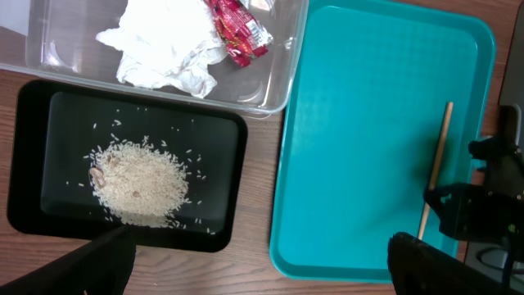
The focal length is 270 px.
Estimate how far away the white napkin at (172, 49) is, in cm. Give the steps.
Real span ≈ 13.6 cm
Edges: (116, 49), (224, 49)
Span in pixels = 224 - 116 = 108 px
Depth = focal length * real span / span in pixels = 270 * 13.6 / 108 = 34.0 cm
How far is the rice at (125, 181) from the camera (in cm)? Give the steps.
Real span ≈ 13.8 cm
Edges: (89, 170), (188, 201)
Span in pixels = sqrt((188 - 89)^2 + (201 - 170)^2) = 104 px
Depth = focal length * real span / span in pixels = 270 * 13.8 / 104 = 35.8 cm
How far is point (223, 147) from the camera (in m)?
0.38
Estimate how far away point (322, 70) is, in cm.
38.4
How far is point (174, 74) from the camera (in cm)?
33.6
